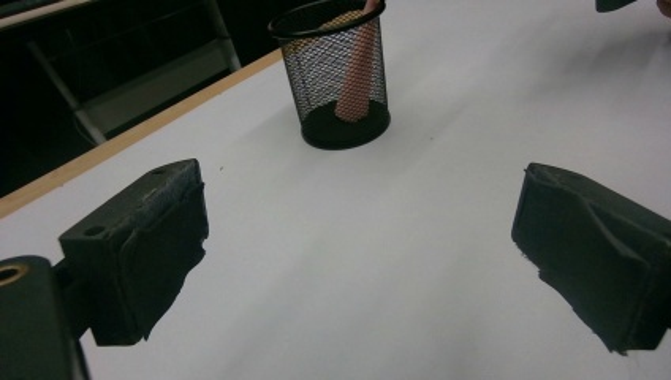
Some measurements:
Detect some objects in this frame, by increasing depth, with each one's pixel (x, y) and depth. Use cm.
black mesh pen holder: [331, 49]; 24.5 cm
pink cone-shaped object: [352, 105]; 27.4 cm

